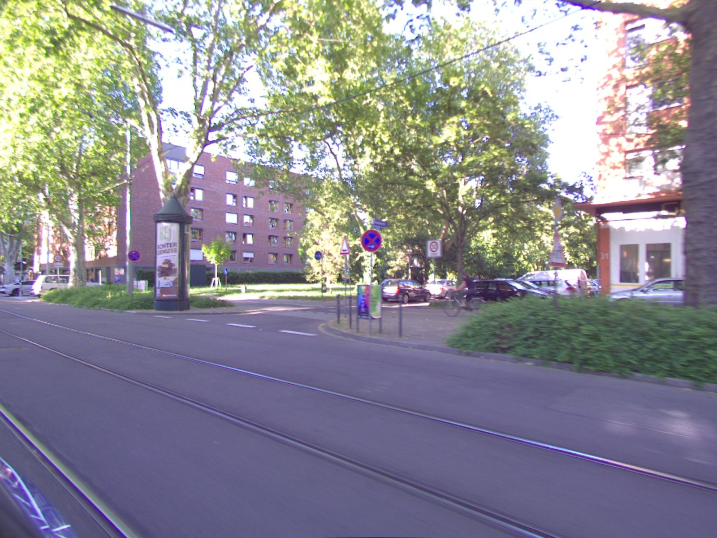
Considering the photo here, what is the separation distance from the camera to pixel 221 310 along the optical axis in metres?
22.2

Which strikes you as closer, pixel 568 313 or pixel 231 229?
pixel 568 313

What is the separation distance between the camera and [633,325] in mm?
7275

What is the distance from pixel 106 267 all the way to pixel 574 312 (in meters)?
67.5

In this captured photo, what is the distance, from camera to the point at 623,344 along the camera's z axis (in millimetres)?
7116

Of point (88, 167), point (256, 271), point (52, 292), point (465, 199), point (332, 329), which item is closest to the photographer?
point (332, 329)

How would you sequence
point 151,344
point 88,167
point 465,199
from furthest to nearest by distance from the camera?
point 88,167 > point 465,199 > point 151,344

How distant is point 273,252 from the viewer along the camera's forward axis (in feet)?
260

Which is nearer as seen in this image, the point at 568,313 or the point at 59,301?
the point at 568,313

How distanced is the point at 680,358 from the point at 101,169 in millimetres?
37964

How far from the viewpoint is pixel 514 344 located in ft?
27.6

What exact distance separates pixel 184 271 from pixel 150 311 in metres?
2.68

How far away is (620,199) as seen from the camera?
719 inches

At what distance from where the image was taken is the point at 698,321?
682 centimetres

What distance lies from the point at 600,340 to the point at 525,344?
128 cm

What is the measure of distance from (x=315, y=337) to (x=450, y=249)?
11823 mm

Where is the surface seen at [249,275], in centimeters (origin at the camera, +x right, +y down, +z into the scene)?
(-1598, 102, 6649)

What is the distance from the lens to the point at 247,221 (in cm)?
7633

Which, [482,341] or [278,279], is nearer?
[482,341]

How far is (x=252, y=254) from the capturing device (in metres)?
76.3

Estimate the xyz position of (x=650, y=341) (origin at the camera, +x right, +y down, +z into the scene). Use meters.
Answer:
(4.67, 1.12, 6.94)

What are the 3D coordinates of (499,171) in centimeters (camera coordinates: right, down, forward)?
(552, -368, 1719)

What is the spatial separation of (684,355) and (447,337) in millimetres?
4377
